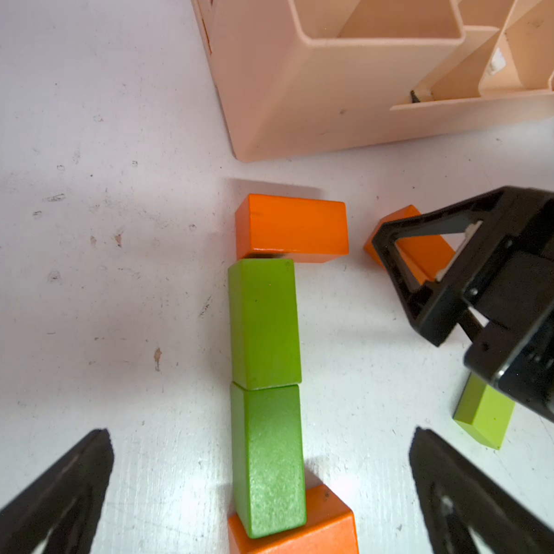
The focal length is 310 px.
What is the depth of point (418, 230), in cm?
17.0
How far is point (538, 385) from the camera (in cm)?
11.8
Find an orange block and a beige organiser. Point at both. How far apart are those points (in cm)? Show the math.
Orange block: pixel (298, 229), depth ~ 16.8 cm
Beige organiser: pixel (322, 70), depth ~ 12.1 cm
Offset across the image ~ 5.2 cm
Depth offset = 16.8 - 12.1 = 4.7 cm
Distance = sqrt(offset across the image**2 + depth offset**2) = sqrt(5.2**2 + 4.7**2) = 7.0 cm
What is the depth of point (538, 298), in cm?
10.9
